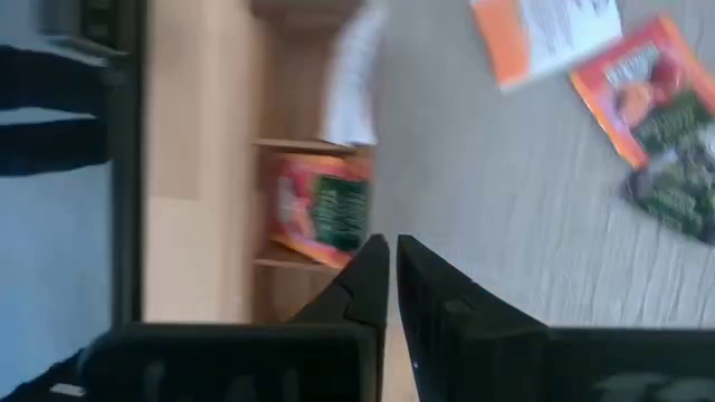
How far forward along the tool axis does the tray near (303, 145) sit relative to the gripper's fingertips?
Answer:
12.8 centimetres
In order to align with the tray near (303, 145), should the arm translate left or right?
Answer:
Left
For the tray near (303, 145), give the up-or-down offset from the gripper's boresight in the wrist image.
Answer:
Up by 0.9 centimetres
